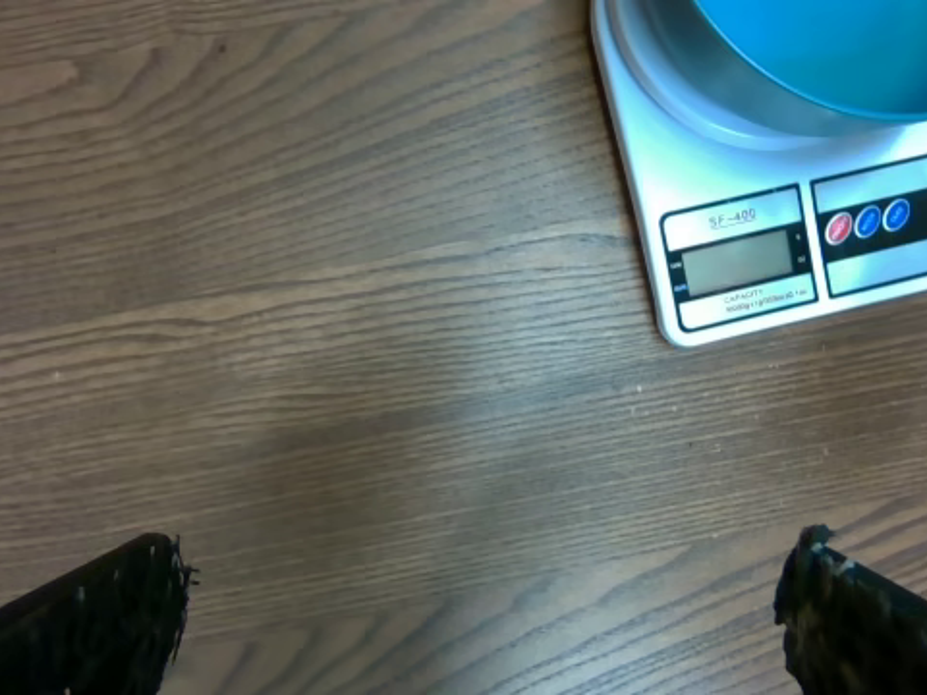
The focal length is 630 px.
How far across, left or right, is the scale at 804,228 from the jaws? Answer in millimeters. Right: 146 millimeters
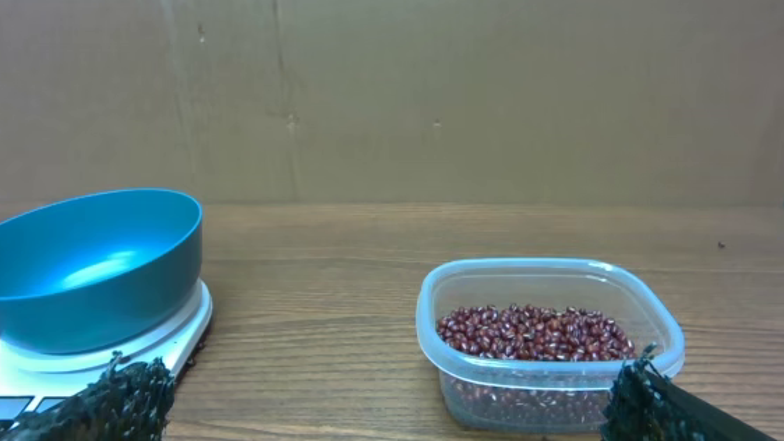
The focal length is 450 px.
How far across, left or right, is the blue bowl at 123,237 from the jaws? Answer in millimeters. Left: 252 millimeters
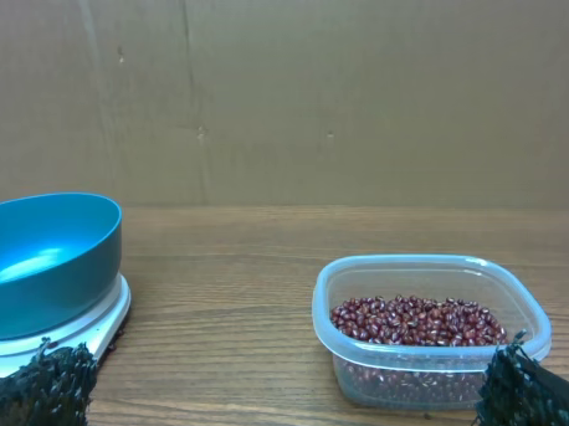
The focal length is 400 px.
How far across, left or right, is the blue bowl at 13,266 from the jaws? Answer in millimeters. Left: 279 millimeters
